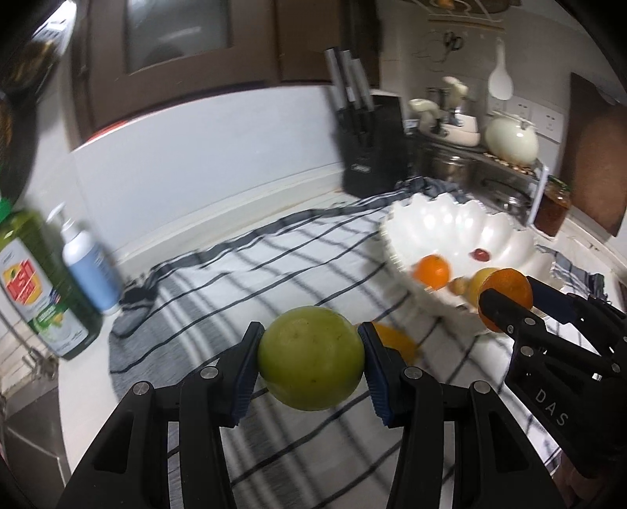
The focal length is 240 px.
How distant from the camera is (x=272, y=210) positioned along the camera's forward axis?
18.50 inches

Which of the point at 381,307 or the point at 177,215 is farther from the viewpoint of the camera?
the point at 177,215

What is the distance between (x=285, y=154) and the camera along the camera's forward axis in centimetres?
44.5

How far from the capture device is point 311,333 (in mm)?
89

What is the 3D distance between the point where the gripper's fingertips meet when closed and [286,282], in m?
0.195

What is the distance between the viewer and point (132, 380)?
7.89 inches

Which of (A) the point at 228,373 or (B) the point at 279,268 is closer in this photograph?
(A) the point at 228,373

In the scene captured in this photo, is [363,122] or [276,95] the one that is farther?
[363,122]

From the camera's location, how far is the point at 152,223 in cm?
34.0

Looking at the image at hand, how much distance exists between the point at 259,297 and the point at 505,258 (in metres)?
0.400

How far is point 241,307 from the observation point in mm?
294

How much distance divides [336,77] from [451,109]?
313 millimetres

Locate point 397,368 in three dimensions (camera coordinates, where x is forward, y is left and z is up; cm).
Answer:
(7.7, -3.1, -3.7)

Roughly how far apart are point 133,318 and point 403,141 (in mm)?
609

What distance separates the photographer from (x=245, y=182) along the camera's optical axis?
421 mm

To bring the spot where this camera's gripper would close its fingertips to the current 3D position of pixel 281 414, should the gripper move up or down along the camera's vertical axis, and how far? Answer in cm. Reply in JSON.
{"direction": "down", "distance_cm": 10.2}

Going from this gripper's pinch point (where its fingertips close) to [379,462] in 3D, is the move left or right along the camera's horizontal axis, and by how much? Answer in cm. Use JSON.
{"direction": "right", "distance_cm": 5.8}

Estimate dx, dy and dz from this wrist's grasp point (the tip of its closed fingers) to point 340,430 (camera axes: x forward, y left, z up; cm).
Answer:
(4.6, -2.6, -11.0)

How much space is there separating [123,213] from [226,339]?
0.267 metres

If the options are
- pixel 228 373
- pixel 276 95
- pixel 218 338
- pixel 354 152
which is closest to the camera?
pixel 228 373

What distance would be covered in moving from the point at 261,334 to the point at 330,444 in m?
0.143

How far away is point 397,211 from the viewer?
0.341m

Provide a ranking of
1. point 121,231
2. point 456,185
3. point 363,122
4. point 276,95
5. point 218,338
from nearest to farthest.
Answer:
point 218,338
point 121,231
point 276,95
point 363,122
point 456,185

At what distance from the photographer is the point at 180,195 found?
0.352 meters

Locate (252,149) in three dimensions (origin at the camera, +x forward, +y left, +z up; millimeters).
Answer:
(394, 106, 213)

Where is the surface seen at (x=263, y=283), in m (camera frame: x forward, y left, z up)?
(0.322, 0.065, -0.023)

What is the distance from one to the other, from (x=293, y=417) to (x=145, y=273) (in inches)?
13.23
